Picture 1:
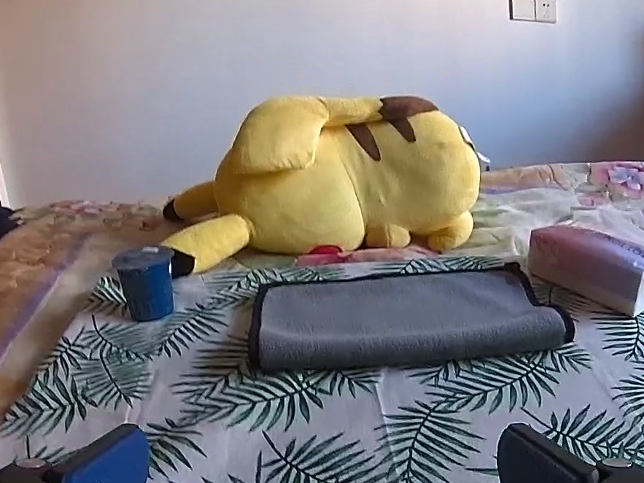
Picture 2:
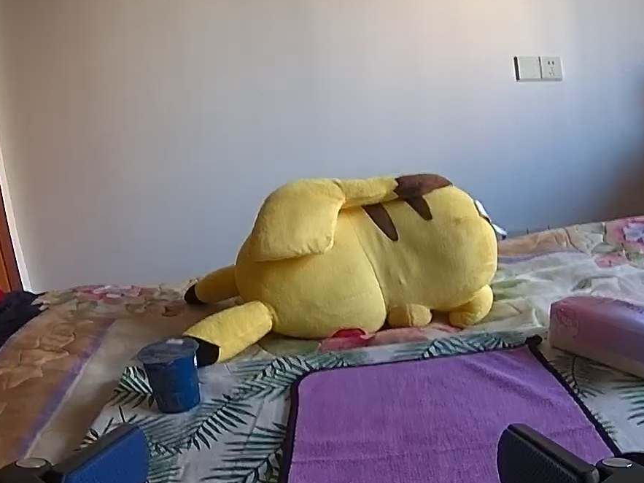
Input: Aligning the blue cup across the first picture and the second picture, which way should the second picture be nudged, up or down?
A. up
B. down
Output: A.
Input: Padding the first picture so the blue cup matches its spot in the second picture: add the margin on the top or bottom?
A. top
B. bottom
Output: A.
